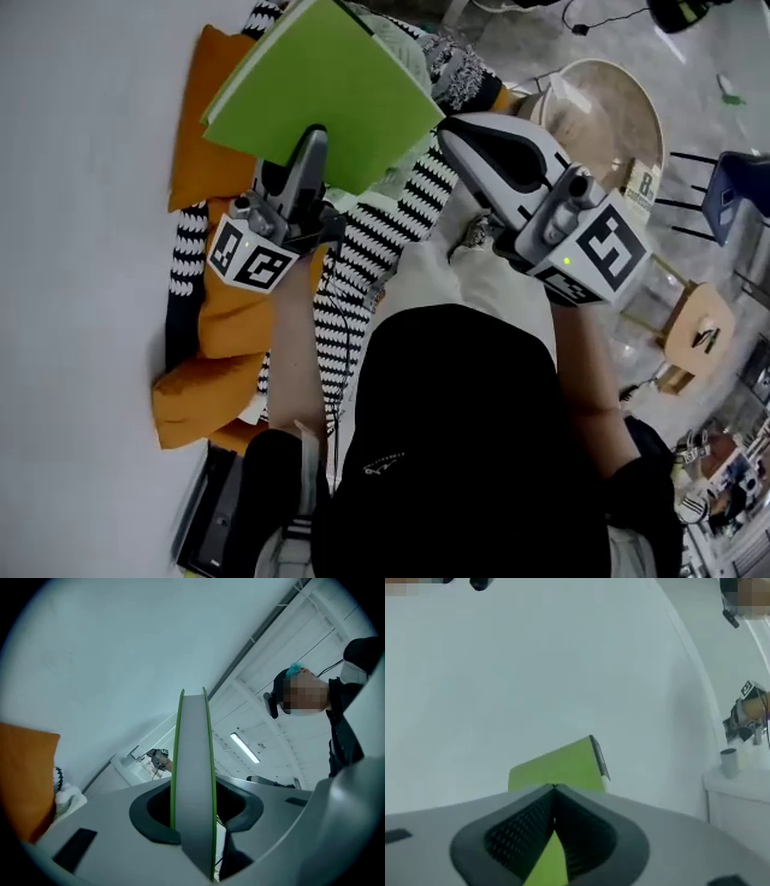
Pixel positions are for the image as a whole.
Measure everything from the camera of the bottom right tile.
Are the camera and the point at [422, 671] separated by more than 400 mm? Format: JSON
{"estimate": true}

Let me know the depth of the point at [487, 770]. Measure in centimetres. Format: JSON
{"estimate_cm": 53.6}

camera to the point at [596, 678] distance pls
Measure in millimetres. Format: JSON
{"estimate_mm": 620}

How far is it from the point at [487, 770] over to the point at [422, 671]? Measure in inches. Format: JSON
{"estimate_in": 21.1}

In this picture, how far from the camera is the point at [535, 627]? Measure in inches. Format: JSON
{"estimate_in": 23.2}

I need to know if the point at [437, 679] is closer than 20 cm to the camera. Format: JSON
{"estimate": false}

